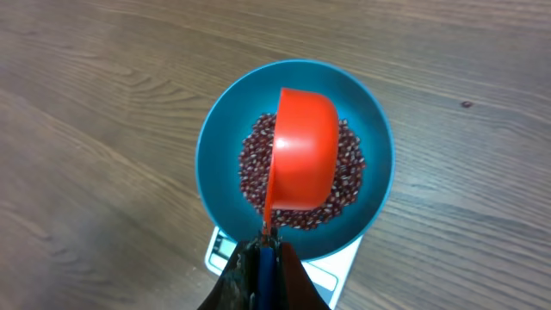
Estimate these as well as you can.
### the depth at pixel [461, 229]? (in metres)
roughly 0.270 m

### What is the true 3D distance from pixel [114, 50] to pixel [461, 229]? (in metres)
roughly 0.534 m

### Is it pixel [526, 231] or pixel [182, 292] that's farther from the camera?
pixel [182, 292]

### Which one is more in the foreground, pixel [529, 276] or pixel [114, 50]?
pixel [529, 276]

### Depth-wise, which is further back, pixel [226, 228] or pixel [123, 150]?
pixel [123, 150]

